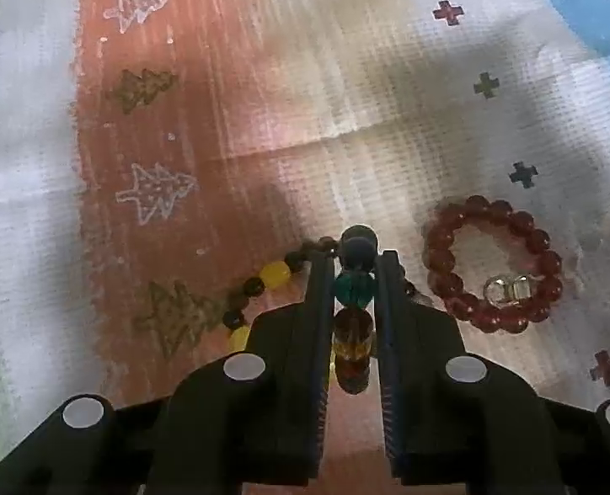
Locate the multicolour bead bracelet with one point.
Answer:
(355,301)

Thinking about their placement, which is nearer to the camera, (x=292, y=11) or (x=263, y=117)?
(x=263, y=117)

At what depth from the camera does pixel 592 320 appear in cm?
23.4

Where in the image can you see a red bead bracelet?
(492, 276)

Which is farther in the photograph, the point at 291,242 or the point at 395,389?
the point at 291,242

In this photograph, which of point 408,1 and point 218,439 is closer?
point 218,439

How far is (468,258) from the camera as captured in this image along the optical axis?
246mm

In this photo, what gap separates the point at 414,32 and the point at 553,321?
18.3 centimetres

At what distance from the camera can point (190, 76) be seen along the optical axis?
0.901ft

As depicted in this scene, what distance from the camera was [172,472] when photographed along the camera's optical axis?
2.40 inches

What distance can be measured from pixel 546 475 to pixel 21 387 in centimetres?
24.0

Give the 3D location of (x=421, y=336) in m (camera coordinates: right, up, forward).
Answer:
(0.020, -0.016, 0.090)

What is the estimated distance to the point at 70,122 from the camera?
0.263m

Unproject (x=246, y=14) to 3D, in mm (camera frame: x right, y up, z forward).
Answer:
(-37, 138, 288)

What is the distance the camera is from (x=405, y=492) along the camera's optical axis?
0.703 feet

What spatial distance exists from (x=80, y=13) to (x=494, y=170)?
0.271 meters

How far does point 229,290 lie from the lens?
24.0 centimetres

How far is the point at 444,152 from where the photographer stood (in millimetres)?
262

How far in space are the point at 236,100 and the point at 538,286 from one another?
18.6 cm

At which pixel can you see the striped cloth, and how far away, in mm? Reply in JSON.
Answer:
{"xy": [260, 11], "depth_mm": 289}
